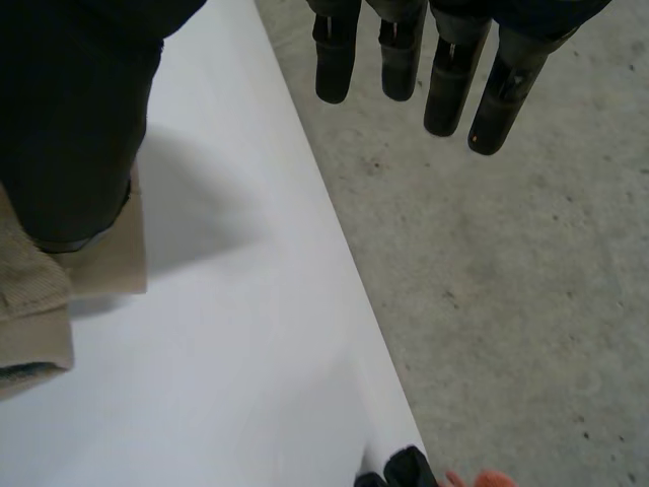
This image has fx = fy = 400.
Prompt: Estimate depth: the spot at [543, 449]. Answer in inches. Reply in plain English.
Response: From the viewpoint of this photo, the spot at [543, 449] is 21.0 in away.

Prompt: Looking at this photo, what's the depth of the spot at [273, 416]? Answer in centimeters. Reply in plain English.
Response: The spot at [273, 416] is at a depth of 22.2 cm.

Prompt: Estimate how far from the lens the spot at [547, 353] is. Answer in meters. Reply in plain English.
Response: The depth of the spot at [547, 353] is 0.519 m.

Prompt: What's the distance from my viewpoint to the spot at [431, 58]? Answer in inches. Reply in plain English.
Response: The spot at [431, 58] appears at a camera distance of 20.1 in.

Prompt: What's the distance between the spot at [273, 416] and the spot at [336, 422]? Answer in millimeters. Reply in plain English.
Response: The straight-line distance between the spot at [273, 416] and the spot at [336, 422] is 94 mm.

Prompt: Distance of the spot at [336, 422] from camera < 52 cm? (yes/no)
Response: yes

